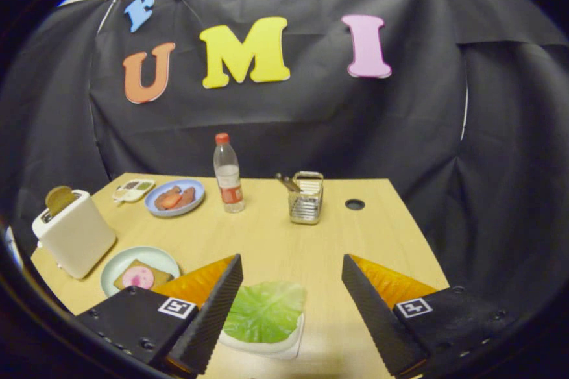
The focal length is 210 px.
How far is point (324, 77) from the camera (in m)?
0.678
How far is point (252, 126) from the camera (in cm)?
77.1
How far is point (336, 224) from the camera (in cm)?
46.2
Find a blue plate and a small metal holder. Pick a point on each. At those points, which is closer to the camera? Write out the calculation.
Blue plate: pixel (185, 183), depth ≈ 64.5 cm
Small metal holder: pixel (303, 201), depth ≈ 46.7 cm
Compare the depths: 46.7 < 64.5
Answer: small metal holder
